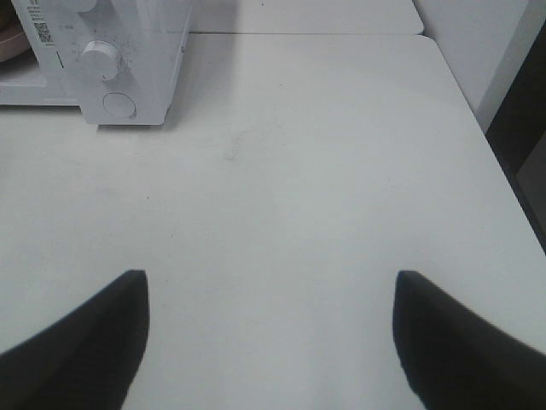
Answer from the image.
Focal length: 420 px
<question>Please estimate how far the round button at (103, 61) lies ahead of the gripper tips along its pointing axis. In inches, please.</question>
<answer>I'd say 13.8 inches.</answer>
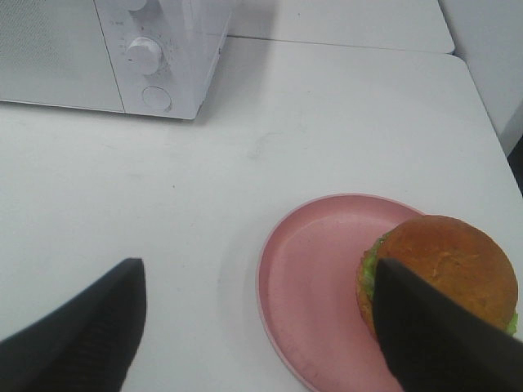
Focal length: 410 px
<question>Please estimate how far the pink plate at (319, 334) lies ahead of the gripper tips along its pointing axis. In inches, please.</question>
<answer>I'd say 7.0 inches.</answer>
